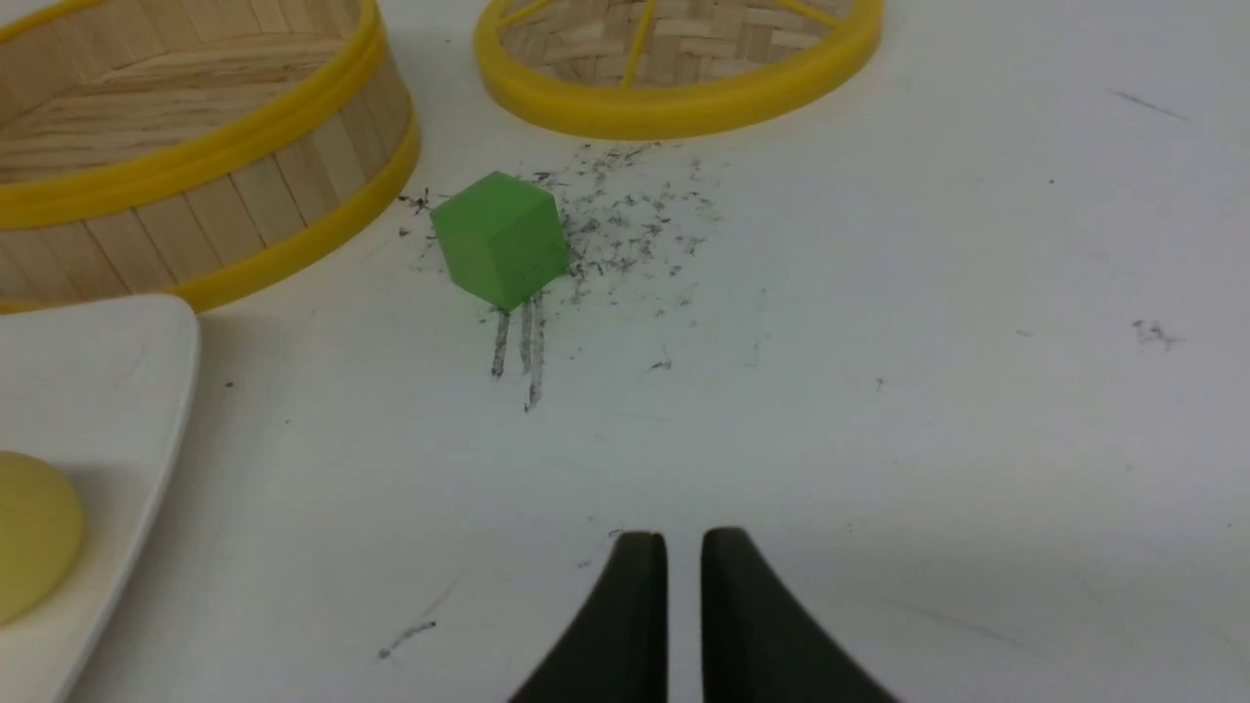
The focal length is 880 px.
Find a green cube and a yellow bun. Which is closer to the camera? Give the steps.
Green cube: at (496, 223), depth: about 31.8 cm
Yellow bun: at (41, 511), depth: about 24.6 cm
Depths: 24.6 < 31.8
Closer to the camera: yellow bun
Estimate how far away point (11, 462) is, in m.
0.251
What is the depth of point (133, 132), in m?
0.420
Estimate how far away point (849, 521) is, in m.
0.247
